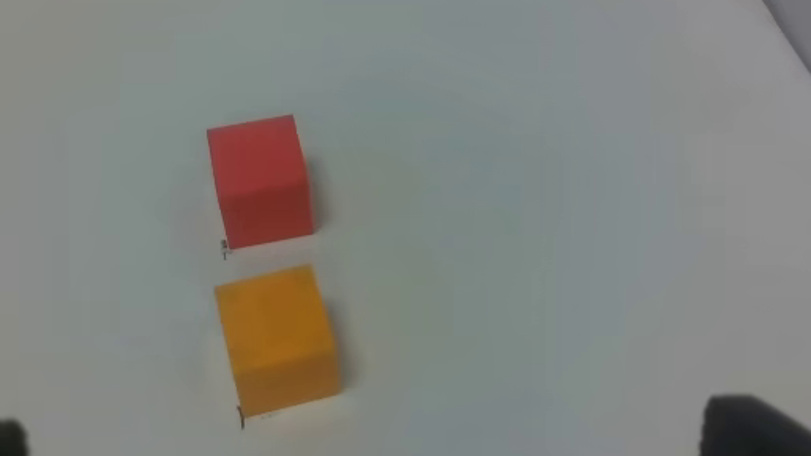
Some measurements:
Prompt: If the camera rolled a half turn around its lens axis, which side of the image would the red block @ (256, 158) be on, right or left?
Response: right

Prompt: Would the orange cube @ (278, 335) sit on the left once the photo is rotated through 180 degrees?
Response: no

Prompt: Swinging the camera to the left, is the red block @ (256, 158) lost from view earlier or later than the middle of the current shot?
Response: later

